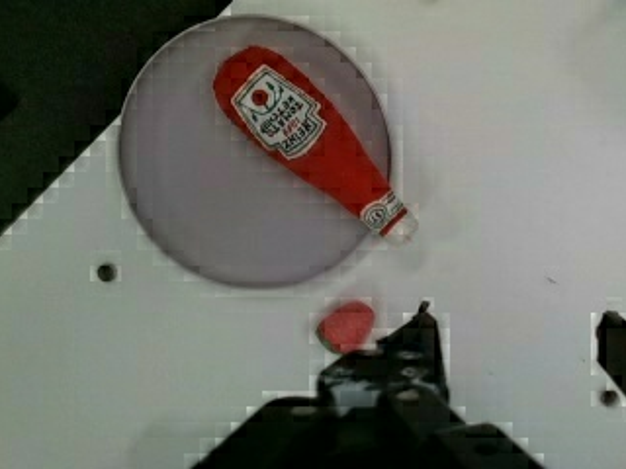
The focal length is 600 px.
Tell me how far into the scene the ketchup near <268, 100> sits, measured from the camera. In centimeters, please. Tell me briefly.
Looking through the camera, the ketchup near <268, 100> is about 47.5 centimeters away.
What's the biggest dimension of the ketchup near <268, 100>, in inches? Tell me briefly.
A ruler laid along the ketchup near <268, 100> would read about 8.2 inches.
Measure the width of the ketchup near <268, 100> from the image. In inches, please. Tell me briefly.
The width of the ketchup near <268, 100> is 2.2 inches.
